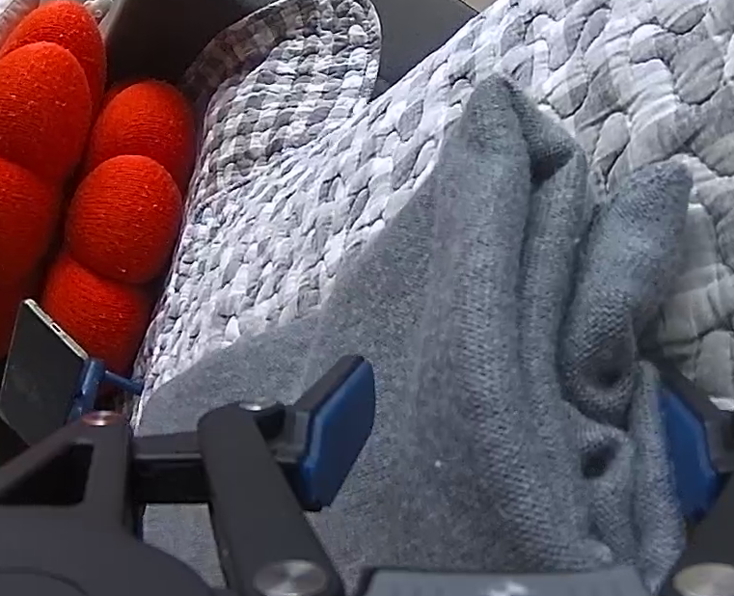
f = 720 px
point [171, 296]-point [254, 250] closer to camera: Point [254, 250].
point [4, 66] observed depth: 58.3 cm.
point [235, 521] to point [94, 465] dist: 2.1 cm.
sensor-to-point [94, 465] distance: 8.2 cm.
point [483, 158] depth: 14.8 cm.
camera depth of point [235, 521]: 7.3 cm.
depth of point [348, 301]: 19.2 cm.
